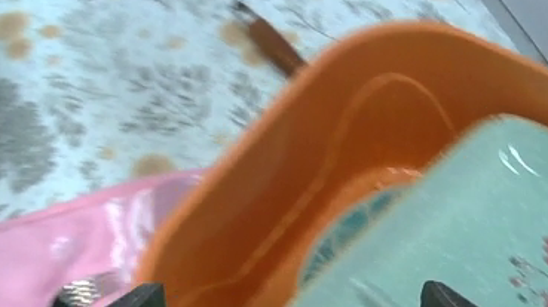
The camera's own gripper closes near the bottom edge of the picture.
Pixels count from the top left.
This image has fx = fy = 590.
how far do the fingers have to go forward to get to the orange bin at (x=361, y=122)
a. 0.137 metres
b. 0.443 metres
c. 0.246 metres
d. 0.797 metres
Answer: c. 0.246 metres
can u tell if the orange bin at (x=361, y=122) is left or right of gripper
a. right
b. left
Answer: a. right
